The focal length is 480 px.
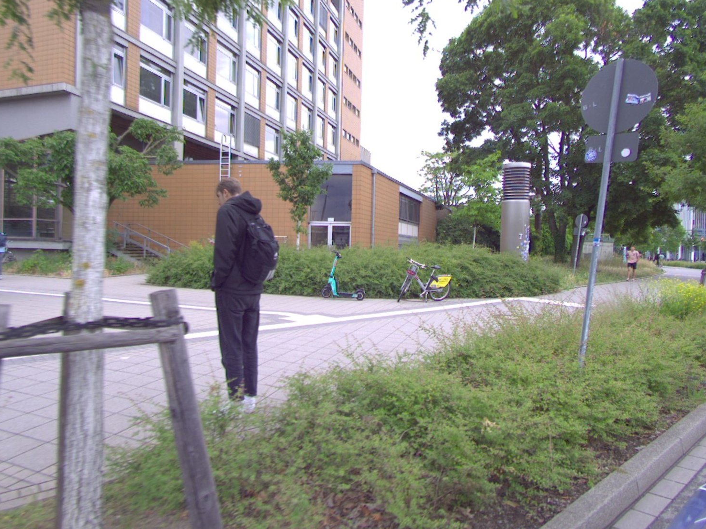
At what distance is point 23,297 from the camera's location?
33.6ft

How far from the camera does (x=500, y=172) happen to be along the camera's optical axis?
20736 mm

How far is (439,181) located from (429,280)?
56573 mm

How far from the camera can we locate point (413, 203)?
1213 inches

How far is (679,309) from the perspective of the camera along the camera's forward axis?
7.49 meters

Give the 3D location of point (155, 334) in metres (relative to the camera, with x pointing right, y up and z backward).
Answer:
(-2.86, -0.97, -6.81)

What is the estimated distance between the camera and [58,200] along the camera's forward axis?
1862cm

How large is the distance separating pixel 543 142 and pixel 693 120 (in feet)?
75.2

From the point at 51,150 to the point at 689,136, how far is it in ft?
65.8

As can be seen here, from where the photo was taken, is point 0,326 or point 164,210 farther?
point 164,210

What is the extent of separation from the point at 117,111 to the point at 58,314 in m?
7.85

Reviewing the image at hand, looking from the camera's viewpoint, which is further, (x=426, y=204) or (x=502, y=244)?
(x=426, y=204)

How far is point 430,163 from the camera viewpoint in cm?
6763

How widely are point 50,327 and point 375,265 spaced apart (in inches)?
337

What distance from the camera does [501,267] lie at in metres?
14.9

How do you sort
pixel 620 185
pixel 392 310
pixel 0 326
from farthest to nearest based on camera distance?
pixel 620 185
pixel 392 310
pixel 0 326

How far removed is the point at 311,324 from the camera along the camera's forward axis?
27.2 ft

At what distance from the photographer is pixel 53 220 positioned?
21.6m

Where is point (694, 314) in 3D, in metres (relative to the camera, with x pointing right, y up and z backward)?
(5.27, -0.74, -7.59)

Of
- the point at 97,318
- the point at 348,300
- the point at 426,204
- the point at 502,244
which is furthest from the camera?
the point at 426,204

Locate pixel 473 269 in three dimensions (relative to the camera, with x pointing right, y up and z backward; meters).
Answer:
(3.48, -0.13, -13.95)

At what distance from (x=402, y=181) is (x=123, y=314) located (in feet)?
68.6

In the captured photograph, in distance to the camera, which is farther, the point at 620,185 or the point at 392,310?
the point at 620,185
